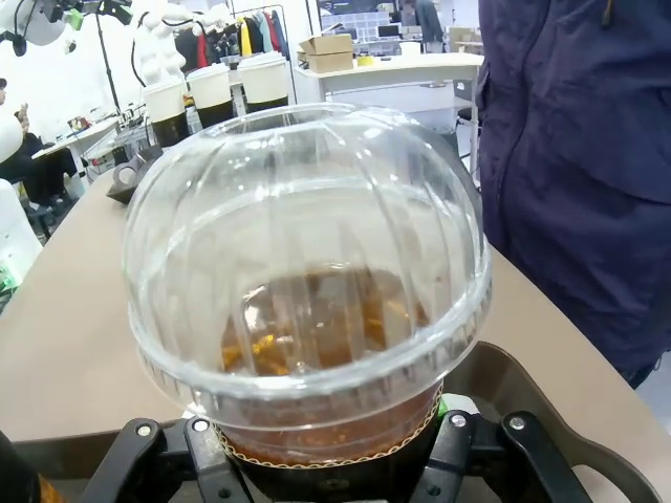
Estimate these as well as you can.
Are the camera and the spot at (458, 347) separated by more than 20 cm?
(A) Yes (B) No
(B)
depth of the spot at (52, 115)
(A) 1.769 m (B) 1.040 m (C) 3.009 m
(A)
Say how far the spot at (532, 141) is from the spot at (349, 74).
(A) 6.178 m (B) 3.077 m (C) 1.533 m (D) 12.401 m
(C)
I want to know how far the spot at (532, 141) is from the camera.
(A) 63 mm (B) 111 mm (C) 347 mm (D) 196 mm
(C)
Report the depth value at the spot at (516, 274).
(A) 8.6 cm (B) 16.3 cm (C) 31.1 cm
(C)
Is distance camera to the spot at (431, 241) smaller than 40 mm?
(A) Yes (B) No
(B)
